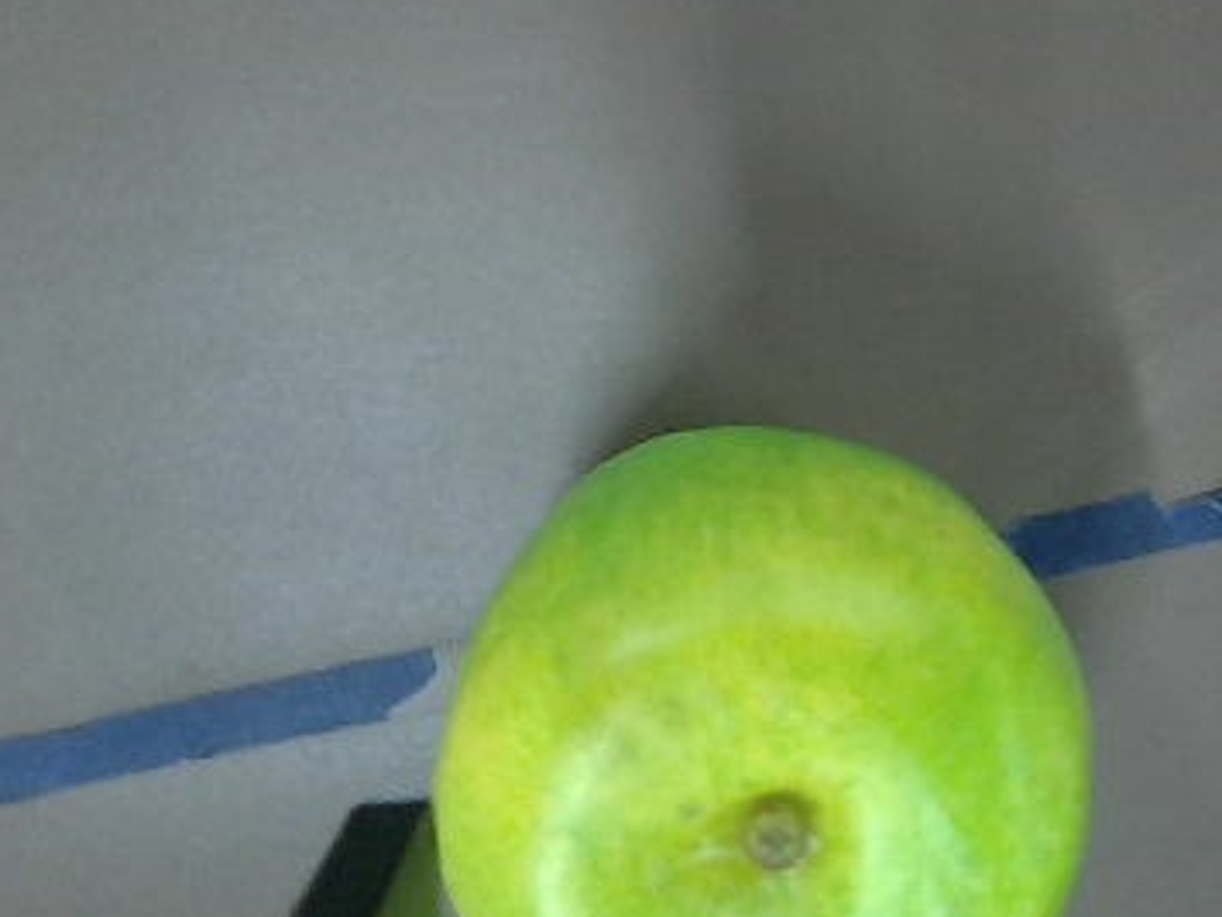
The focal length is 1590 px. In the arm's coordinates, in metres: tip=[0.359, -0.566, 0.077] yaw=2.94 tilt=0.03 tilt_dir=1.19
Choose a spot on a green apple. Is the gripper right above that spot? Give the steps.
Green apple: at (763, 760)
Going straight down, the gripper lands at: (907, 767)
Gap right in the picture ≈ -0.015 m
Gap up in the picture ≈ 0.001 m
Picture right, in the arm's axes = (cos(yaw), sin(yaw)) = (cos(2.94), sin(2.94)) = (-0.980, 0.200)
Picture up, in the arm's axes = (-sin(yaw), cos(yaw)) = (-0.200, -0.980)
Move = gap right × picture right + gap up × picture up = -0.015 × (-0.980, 0.200) + 0.001 × (-0.200, -0.980) = (0.014, -0.004) m
New position = tip + move = (0.359, -0.566) + (0.014, -0.004) = (0.373, -0.570) m
Length of the move = √(0.014² + (-0.004)²) = 0.015 m
Lined up (within 0.02 m)? 0.015 < 0.02, so yes
